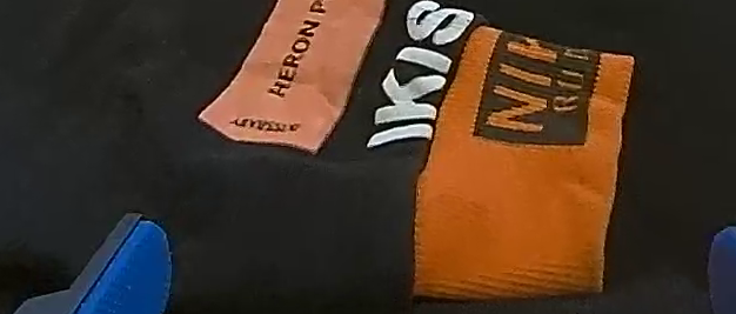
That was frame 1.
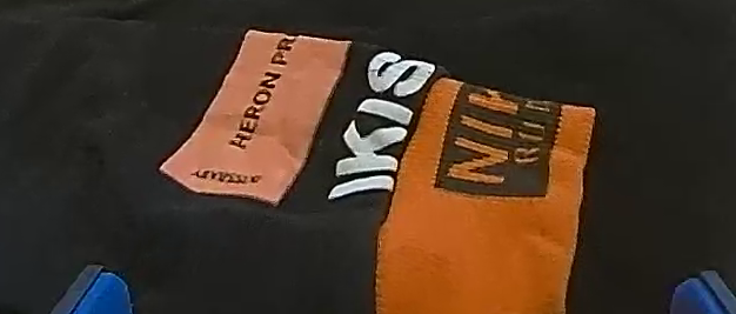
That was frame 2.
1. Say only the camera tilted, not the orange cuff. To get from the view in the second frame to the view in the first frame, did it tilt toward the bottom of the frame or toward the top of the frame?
toward the bottom of the frame
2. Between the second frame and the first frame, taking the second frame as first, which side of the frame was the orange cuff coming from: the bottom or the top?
the bottom
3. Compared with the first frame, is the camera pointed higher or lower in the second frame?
higher
